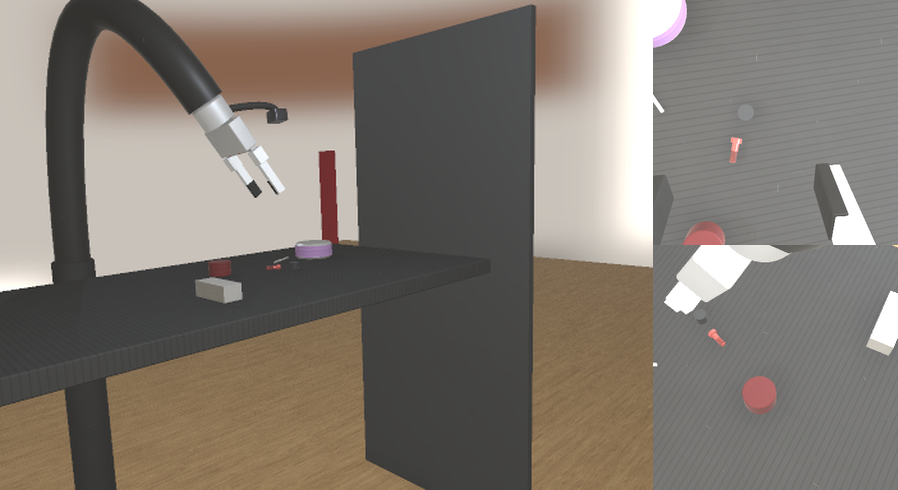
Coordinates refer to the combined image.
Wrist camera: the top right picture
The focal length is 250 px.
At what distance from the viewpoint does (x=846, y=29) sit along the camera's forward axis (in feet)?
1.03

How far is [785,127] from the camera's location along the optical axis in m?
0.30

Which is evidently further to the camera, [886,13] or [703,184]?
[886,13]

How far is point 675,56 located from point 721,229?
20.2 centimetres

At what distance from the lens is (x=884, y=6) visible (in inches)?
12.62

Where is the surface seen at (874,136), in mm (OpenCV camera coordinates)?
(120, 17, 315)

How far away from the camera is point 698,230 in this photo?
0.850 feet

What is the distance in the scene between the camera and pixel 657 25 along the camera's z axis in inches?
9.72

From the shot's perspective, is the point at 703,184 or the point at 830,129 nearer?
the point at 703,184

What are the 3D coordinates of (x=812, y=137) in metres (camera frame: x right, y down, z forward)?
(0.043, 0.018, 0.304)

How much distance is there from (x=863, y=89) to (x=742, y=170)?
6.85 inches

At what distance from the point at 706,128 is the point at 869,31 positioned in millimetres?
229

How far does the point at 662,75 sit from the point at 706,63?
0.05 metres

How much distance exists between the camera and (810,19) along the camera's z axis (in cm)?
30.6

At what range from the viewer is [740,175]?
0.953 feet

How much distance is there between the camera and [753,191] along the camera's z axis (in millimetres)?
292
